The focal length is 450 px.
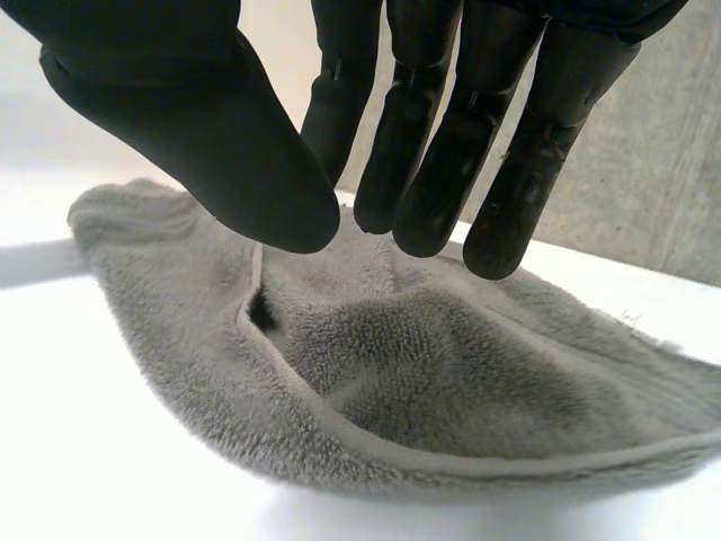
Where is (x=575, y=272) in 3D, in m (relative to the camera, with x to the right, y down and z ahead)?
(0.233, 0.006, 0.471)

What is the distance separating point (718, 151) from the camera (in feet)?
1.434

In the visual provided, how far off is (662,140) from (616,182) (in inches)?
2.35

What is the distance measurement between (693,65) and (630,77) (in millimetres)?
55

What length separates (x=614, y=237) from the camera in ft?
1.695

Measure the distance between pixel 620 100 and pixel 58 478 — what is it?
0.582 meters

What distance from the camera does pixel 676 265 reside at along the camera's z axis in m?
0.477

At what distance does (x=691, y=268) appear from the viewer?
469mm

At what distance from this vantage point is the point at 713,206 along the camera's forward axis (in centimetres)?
44.7

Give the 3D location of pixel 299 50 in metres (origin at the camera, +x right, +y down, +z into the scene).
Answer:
(-0.096, -0.361, 0.736)

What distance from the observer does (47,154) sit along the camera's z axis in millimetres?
607

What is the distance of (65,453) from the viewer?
0.582 ft

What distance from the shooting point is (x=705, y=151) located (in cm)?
44.4

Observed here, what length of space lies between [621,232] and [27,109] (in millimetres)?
763

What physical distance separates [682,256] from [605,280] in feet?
0.324

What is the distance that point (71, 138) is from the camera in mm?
626

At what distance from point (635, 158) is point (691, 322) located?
20.9 centimetres

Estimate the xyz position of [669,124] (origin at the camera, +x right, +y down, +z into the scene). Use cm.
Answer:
(32.8, -14.9, 46.0)
